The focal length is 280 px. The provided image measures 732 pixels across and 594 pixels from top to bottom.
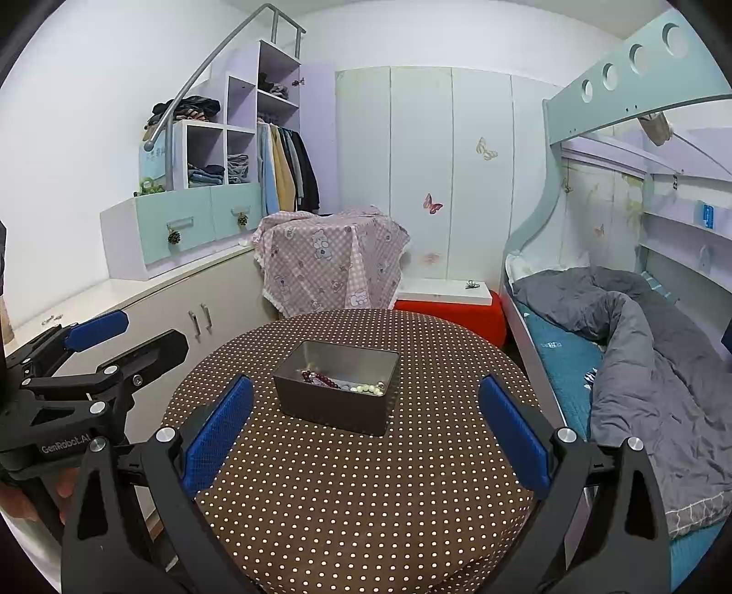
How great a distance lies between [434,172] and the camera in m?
1.591

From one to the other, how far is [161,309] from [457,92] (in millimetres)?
1895

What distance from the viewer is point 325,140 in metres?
1.592

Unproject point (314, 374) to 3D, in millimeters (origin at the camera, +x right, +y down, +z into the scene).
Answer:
(-76, 117, 416)

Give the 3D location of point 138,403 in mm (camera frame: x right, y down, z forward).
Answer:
(-694, 324, 614)

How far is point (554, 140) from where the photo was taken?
3.918 ft

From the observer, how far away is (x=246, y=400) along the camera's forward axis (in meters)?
0.109

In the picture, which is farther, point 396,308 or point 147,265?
point 396,308

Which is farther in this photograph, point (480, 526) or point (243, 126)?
point (243, 126)

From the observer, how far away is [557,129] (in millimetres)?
1112

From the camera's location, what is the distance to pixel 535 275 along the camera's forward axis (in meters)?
1.377

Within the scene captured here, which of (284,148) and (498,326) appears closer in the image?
(284,148)

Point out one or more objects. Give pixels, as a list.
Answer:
- red beads (323, 378)

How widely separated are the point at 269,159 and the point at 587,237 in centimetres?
199.5

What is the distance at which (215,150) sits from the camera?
3.350 feet

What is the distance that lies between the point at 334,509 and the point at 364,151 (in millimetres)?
1827

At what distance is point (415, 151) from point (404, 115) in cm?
25.2

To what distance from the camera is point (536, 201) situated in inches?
57.71
